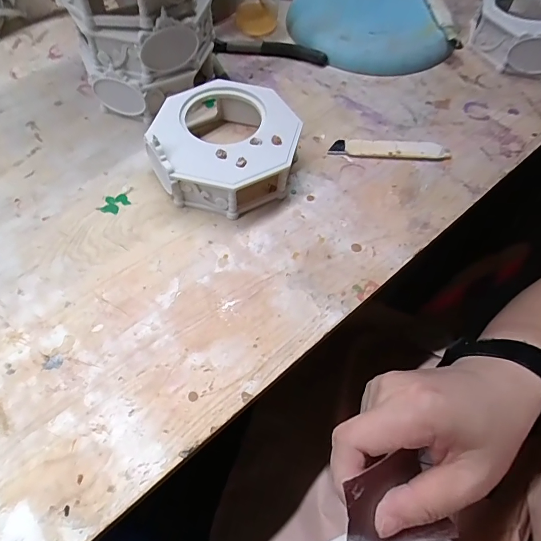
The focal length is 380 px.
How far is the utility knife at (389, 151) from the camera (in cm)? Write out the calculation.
Opposite edges: (329, 148), (449, 152)
True span across the view ~ 10.6 cm
Span in pixels = sqrt((449 - 329)**2 + (152 - 148)**2) = 120 px
Distance = focal length * true span / span in pixels = 380 * 10.6 / 120 = 33.6 cm
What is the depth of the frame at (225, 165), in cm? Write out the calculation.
Opposite edges: (144, 136), (300, 136)
True span across the view ~ 12.9 cm
Span in pixels = 300 - 144 = 156 px
Distance = focal length * true span / span in pixels = 380 * 12.9 / 156 = 31.4 cm
